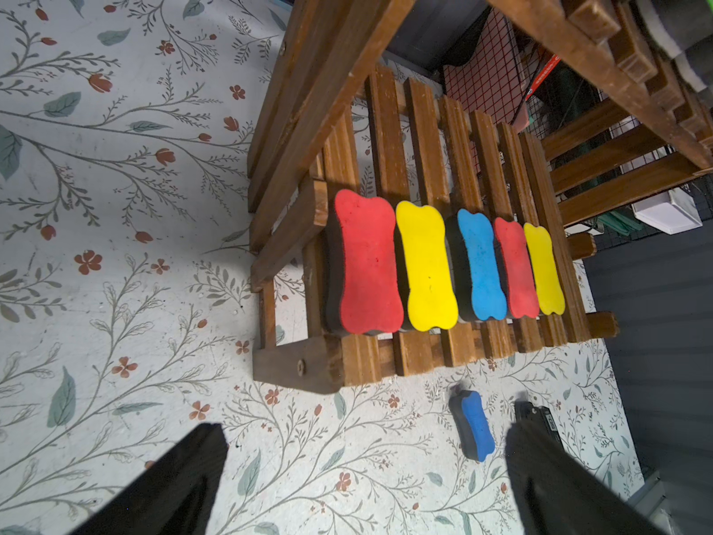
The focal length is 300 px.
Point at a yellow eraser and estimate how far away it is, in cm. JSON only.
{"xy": [433, 309], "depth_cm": 16.6}
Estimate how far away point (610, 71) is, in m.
0.123
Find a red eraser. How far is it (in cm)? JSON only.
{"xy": [522, 299], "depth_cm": 20.8}
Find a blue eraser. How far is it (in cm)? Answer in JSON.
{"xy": [466, 404], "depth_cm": 35.0}
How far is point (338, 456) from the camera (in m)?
0.283
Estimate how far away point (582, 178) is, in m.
0.294
